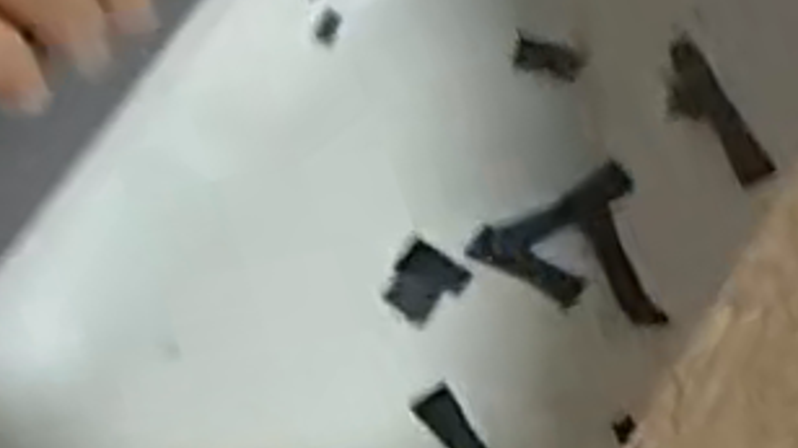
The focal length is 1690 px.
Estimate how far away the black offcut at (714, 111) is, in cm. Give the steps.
Opposite edges: (670, 42), (762, 184)
Actual size ≈ 5.1 cm
Size in the image = sqrt((762 - 670)^2 + (184 - 42)^2) = 169 px
Distance = focal length * actual size / size in the image = 1690 * 5.1 / 169 = 51.0 cm
